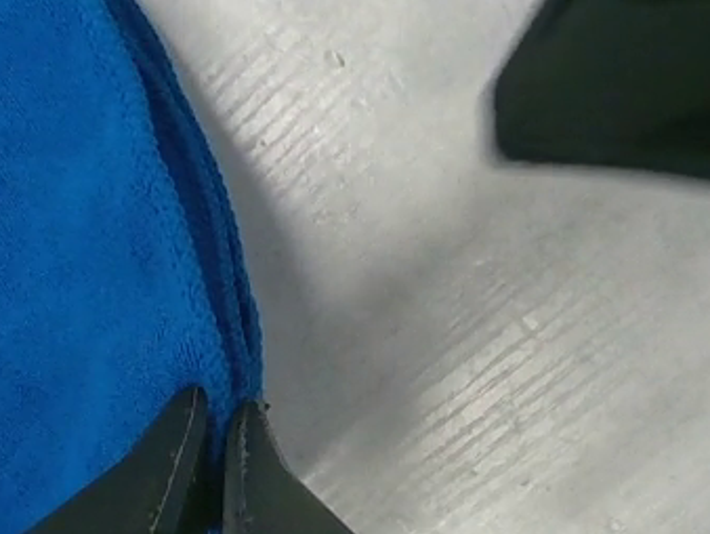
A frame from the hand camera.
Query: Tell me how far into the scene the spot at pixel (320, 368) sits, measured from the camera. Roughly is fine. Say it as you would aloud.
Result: Twenty-one centimetres
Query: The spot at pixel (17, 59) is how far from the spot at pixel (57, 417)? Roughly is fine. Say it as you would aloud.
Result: Nine centimetres
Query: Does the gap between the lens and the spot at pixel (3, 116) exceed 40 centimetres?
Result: No
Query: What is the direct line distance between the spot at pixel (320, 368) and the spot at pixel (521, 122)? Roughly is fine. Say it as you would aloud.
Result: Ten centimetres
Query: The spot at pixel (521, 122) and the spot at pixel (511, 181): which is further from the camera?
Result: The spot at pixel (511, 181)
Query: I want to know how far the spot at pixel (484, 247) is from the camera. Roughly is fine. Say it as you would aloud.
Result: Twenty-one centimetres
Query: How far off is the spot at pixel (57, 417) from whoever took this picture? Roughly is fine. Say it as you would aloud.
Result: Twenty centimetres
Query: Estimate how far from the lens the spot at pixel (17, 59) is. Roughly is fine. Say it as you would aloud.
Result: Nineteen centimetres
